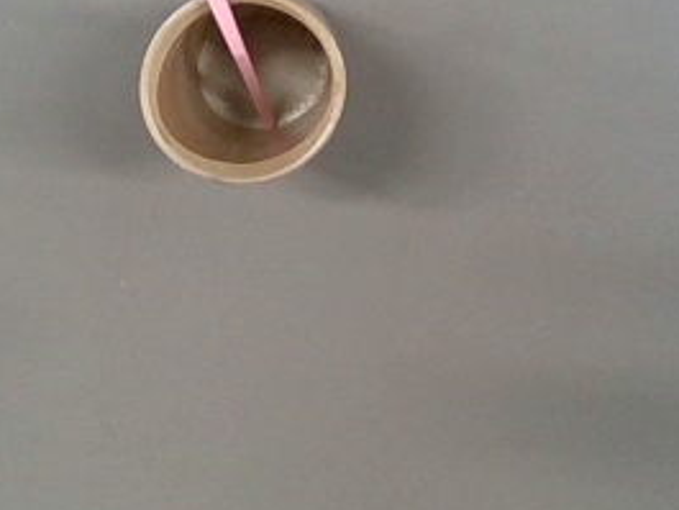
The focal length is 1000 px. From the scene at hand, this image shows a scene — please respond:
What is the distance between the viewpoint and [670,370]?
560mm

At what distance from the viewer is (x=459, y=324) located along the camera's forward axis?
55.5 cm

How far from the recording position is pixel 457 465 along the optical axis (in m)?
0.58

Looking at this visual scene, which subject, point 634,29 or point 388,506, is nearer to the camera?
point 634,29

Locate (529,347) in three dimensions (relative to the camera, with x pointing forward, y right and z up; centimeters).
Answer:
(55.8, 10.4, -5.0)

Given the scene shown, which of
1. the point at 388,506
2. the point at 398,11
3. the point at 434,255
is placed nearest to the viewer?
the point at 398,11

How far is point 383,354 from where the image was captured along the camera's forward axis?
0.56m

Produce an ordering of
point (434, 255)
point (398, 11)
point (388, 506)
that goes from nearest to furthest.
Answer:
point (398, 11)
point (434, 255)
point (388, 506)

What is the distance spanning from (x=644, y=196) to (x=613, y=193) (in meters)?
0.02

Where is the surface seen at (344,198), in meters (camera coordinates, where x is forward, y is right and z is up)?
(0.537, 0.002, 0.031)

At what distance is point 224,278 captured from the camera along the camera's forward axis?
549 millimetres

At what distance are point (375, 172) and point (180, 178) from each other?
0.10m

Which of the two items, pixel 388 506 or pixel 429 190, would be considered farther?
pixel 388 506

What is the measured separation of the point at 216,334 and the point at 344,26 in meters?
0.18

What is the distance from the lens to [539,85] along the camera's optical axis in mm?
520

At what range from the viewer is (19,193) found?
1.765ft

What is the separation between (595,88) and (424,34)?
94mm

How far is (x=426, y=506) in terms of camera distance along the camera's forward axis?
1.919 ft

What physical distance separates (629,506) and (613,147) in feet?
0.68

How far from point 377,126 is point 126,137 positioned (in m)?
0.14

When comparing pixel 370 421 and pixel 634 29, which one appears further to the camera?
pixel 370 421

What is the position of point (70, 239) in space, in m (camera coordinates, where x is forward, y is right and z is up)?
(0.544, -0.150, 0.009)

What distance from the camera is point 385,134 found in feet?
1.73
